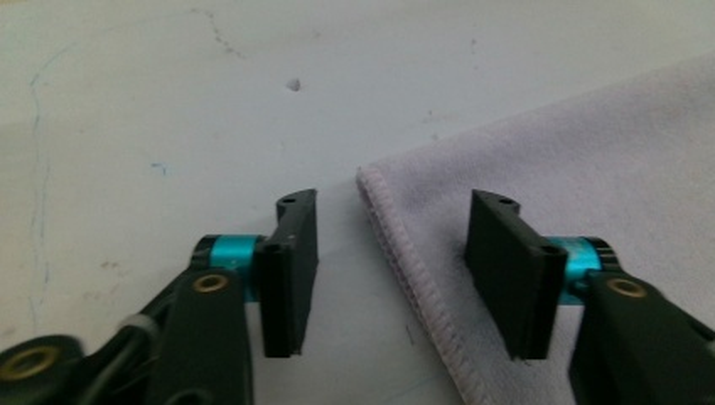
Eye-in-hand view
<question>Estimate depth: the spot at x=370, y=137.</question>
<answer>approx. 13.5 cm</answer>
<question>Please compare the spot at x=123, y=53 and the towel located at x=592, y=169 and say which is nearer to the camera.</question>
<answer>the towel located at x=592, y=169</answer>
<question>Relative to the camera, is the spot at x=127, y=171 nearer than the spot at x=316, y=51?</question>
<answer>yep</answer>
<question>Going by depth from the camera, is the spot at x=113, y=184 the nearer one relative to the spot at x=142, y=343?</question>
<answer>nope</answer>
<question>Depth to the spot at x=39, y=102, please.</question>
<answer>approx. 13.6 cm</answer>
